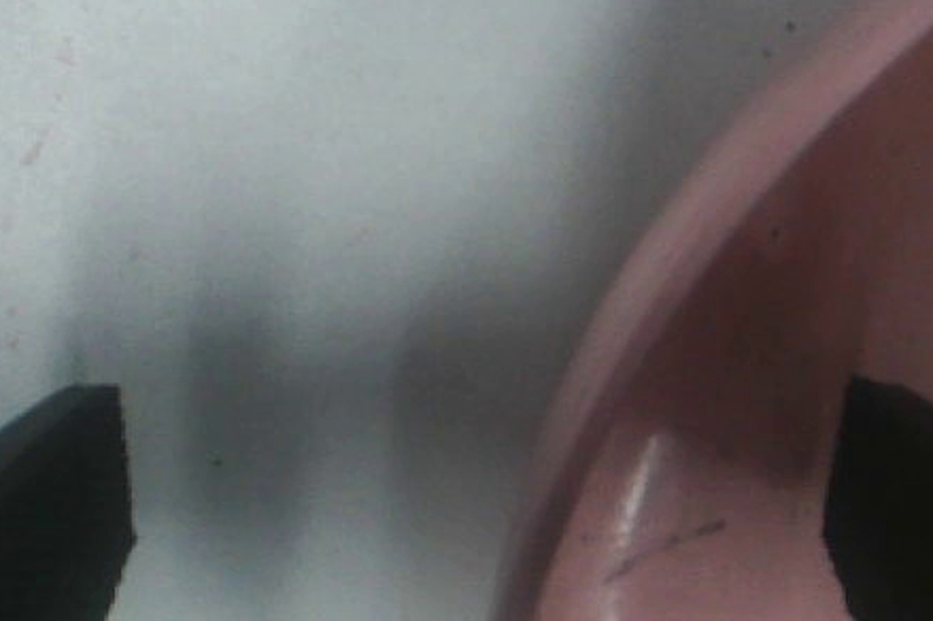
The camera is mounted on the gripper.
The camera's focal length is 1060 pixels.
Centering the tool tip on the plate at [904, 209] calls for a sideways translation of 2 in right.
